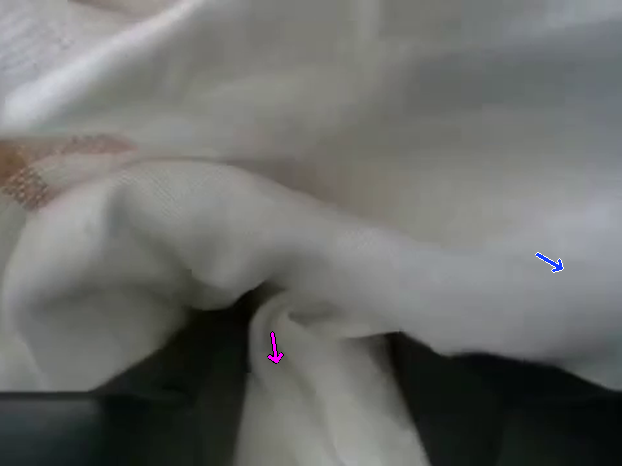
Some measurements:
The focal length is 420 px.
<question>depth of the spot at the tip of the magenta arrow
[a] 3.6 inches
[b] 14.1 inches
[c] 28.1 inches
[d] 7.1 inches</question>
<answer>[a] 3.6 inches</answer>
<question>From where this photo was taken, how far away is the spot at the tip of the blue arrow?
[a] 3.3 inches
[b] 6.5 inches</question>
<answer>[a] 3.3 inches</answer>
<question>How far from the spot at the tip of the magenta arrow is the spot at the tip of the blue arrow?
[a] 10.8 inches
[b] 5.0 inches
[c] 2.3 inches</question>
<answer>[c] 2.3 inches</answer>
